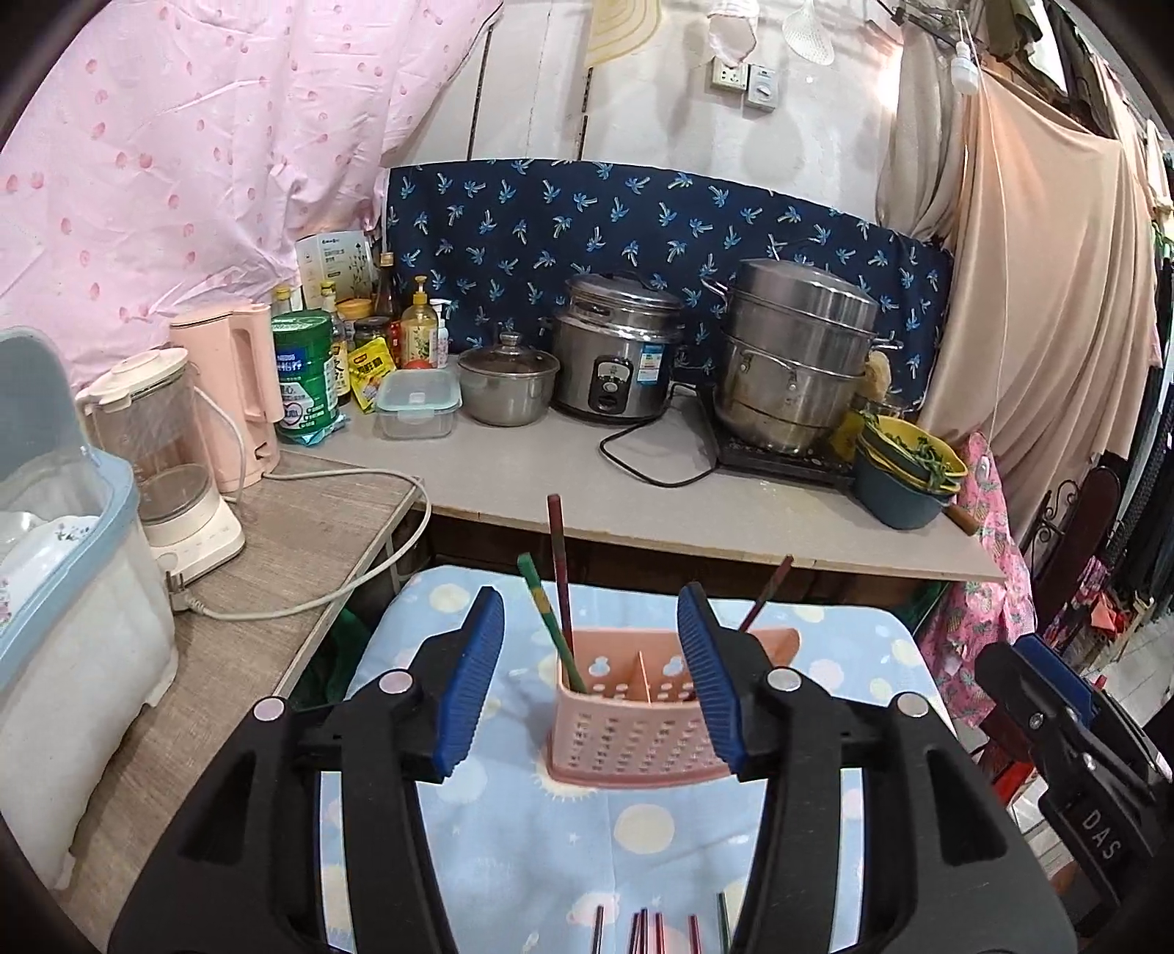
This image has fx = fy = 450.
Tell me the width of the small lidded pot @ <507, 379> in the real world. A rough figure will do. Spell it out.
seventeen centimetres
Could you work out the distance between the green tin @ <305, 375> and the counter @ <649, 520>? A rough figure will do. Spell it out.
fifty-seven centimetres
Is the rice cooker or is the pink perforated utensil holder the farther one from the camera?
the rice cooker
Quick one: depth of the small lidded pot @ <507, 379>? A rough figure will do. Spell it out.
seventy-five centimetres
Is the steamer pot @ <800, 353> nearer to the camera than the blue dotted cloth, or the other way round?
the blue dotted cloth
